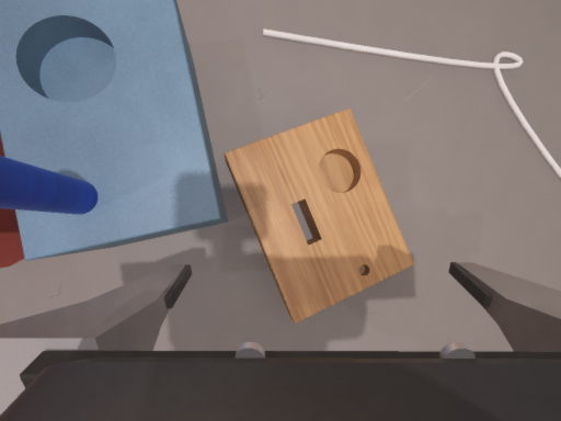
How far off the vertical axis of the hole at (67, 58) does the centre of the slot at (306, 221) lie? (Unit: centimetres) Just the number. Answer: 11.4
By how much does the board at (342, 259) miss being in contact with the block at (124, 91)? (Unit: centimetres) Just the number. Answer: 0.6
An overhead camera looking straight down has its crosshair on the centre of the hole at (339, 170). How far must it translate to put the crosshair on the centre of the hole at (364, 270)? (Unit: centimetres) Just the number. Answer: 5.9
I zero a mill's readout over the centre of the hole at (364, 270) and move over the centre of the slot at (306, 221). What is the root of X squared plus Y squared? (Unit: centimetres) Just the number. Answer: 4.4
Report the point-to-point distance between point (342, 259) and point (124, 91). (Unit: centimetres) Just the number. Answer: 12.9
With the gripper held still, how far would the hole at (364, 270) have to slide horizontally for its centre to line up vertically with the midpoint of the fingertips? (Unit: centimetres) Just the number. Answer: 4.4
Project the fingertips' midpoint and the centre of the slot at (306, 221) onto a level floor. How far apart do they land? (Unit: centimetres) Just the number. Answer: 2.0
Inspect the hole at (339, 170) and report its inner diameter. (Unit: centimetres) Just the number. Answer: 2.6
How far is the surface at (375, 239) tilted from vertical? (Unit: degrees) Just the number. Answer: 90
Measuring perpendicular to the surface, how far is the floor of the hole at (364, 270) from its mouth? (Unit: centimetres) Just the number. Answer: 0.6
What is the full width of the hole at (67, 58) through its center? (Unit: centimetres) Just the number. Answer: 3.2
